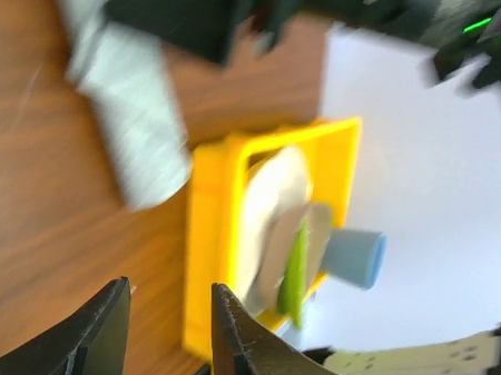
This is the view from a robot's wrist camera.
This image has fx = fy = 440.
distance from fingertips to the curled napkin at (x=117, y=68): 17.3 cm
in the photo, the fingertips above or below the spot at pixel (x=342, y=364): Above
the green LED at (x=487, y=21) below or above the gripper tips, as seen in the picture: Above
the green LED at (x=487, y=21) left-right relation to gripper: Right
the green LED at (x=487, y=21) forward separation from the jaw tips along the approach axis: 14.0 cm
